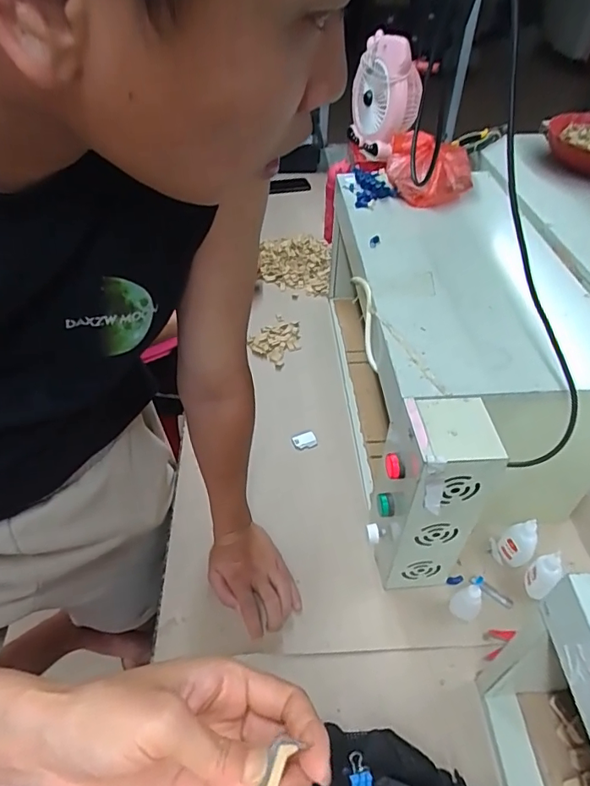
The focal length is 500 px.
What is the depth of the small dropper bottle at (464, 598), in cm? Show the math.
Opposite edges: (473, 578), (473, 620)
Real size ≈ 5.2 cm
Apparent size = 620 - 578 = 42 px
Depth = focal length × real size / apparent size = 500 × 5.2 / 42 = 61.9 cm
